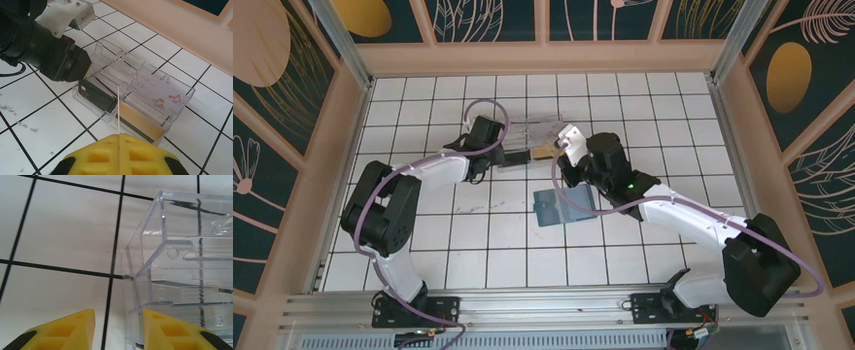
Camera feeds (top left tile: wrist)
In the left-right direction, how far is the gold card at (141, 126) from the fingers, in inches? Right by 1.8 inches.
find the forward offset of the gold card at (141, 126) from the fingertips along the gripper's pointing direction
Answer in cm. About 14.2 centimetres.
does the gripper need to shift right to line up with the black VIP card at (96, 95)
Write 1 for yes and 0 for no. 0
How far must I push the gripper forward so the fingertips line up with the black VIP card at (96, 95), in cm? About 17.1 centimetres.
